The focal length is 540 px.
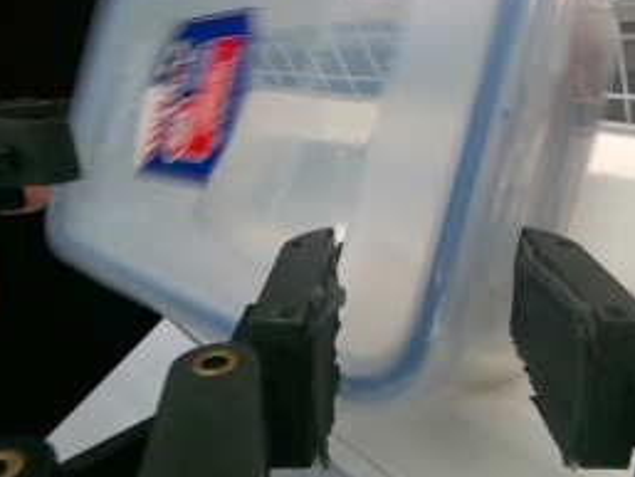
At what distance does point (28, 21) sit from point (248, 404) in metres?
1.218

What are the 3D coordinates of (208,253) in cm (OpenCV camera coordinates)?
(-4.1, 0.6, 21.0)

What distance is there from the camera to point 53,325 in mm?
1275

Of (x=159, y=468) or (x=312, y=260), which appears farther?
(x=312, y=260)

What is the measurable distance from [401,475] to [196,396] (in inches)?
12.45

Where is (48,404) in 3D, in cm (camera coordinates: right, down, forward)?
(-62.2, 38.7, 132.5)

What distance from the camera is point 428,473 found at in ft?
1.089

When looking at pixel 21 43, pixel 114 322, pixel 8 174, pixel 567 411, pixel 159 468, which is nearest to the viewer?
pixel 159 468

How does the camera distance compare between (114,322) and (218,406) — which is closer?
(218,406)

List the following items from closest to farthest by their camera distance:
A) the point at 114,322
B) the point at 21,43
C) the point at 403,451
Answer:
the point at 403,451 < the point at 21,43 < the point at 114,322

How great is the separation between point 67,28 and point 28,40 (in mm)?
77

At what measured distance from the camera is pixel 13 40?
42.06 inches

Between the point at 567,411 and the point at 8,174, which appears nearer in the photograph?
the point at 567,411

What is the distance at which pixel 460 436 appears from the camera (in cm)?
33.7

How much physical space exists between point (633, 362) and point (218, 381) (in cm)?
5.3

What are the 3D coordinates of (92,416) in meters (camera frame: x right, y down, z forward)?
(-0.218, 0.175, 0.551)

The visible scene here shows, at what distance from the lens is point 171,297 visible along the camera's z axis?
0.208 m

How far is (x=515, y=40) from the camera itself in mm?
102

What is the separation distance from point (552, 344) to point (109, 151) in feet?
0.733

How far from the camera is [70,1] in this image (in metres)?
1.106

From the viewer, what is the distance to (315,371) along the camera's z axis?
0.244 feet

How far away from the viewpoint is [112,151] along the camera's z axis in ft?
0.831

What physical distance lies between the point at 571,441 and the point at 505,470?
27.2cm
